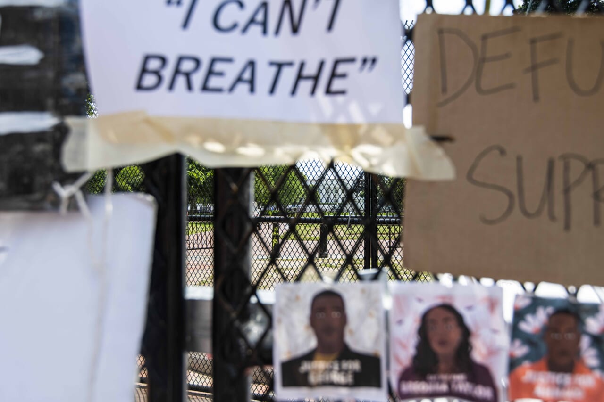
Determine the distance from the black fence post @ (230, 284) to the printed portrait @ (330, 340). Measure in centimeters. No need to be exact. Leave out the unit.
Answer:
20
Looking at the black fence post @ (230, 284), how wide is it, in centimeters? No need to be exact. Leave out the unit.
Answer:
6
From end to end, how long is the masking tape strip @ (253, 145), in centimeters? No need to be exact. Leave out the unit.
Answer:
61
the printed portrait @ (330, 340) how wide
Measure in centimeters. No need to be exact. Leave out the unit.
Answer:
19
